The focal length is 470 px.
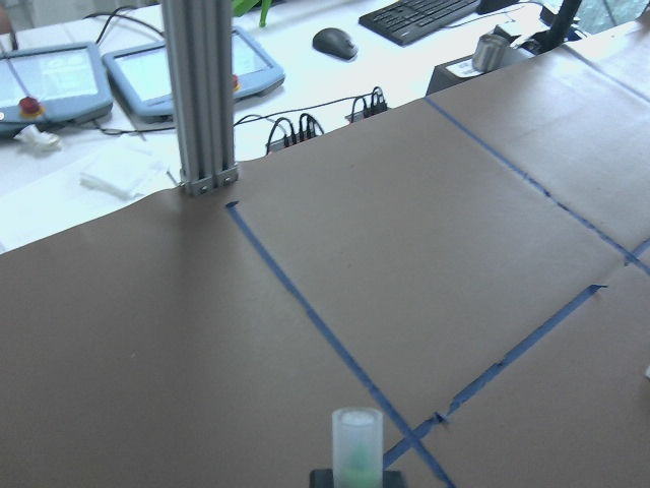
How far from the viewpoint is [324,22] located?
1.145 m

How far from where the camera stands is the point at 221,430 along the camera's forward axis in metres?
0.416

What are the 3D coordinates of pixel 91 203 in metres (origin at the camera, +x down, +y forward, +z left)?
(-0.064, 0.703, 0.348)

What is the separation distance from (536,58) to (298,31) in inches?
20.80

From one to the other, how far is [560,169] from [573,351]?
32.2cm

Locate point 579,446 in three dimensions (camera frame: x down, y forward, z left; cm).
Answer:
(18.7, 44.0, -23.8)

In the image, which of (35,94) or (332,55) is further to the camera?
(332,55)

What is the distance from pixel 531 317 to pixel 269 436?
1.037 feet

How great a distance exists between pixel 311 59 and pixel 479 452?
862 mm

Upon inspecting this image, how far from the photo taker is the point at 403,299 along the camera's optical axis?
52.9 cm

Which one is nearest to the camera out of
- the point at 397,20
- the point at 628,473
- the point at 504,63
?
the point at 628,473

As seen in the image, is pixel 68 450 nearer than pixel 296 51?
Yes

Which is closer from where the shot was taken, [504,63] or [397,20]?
[504,63]

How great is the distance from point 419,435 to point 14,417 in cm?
35.6

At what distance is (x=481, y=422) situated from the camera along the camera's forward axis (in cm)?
44.6

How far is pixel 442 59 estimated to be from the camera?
1.091 metres

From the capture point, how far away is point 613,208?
0.670 metres

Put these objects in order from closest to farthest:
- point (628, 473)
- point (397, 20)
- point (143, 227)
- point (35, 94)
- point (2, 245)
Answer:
1. point (628, 473)
2. point (143, 227)
3. point (2, 245)
4. point (35, 94)
5. point (397, 20)

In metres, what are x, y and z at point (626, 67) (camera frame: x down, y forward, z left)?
(-0.366, 0.960, -0.615)

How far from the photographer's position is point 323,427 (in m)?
0.427

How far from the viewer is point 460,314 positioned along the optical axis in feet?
1.717

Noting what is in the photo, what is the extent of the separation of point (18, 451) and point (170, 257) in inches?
8.92

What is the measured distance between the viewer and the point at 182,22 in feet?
1.410
